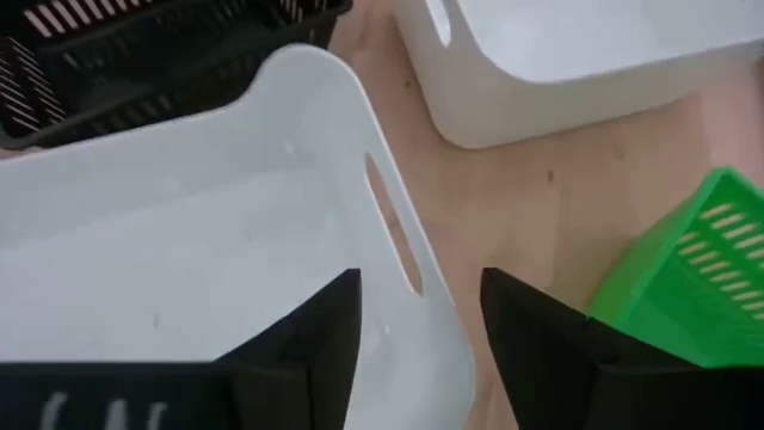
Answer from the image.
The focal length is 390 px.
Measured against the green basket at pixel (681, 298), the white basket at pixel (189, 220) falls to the left in the image.
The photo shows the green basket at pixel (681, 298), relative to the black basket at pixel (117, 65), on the right.
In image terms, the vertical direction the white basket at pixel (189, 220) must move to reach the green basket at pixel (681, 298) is down.
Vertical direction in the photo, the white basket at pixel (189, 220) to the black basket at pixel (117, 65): up.
